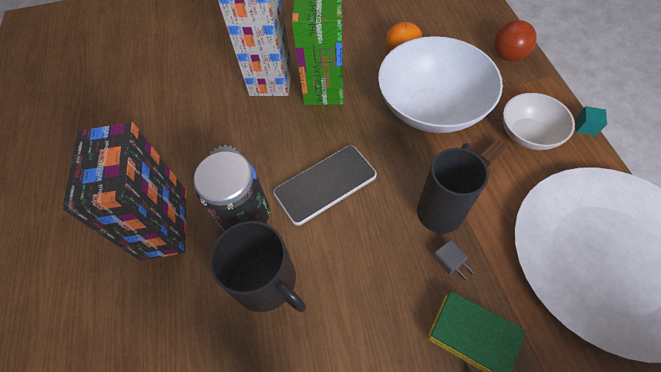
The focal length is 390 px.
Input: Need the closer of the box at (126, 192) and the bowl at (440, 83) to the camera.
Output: The box.
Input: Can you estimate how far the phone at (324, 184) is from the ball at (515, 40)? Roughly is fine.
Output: About 397 mm.
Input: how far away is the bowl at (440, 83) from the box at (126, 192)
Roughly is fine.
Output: About 508 mm.
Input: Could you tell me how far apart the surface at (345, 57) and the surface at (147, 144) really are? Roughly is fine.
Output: About 391 mm.
